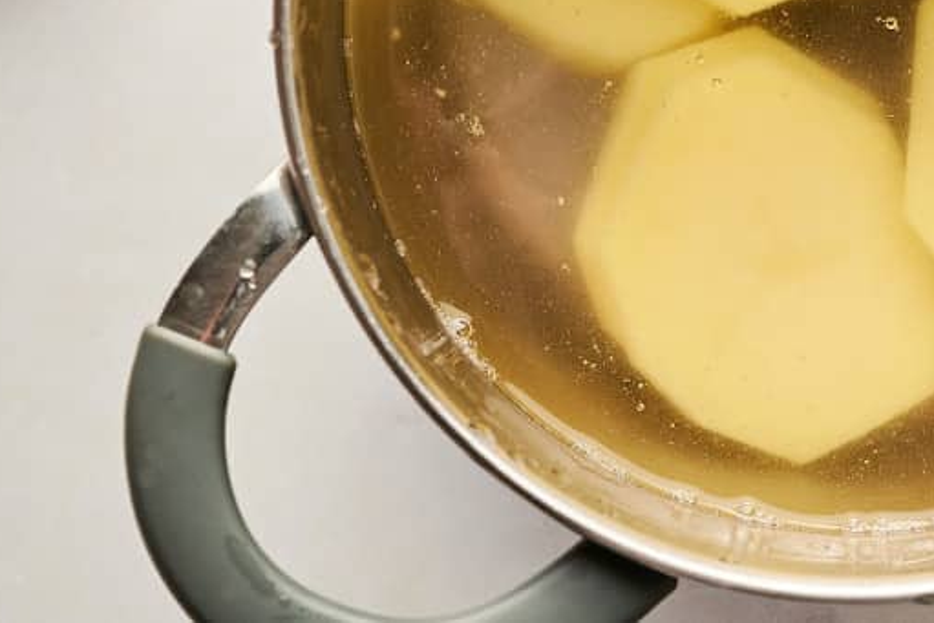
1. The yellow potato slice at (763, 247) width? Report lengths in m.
0.060 m.
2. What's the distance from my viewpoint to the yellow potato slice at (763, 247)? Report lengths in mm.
492 mm.
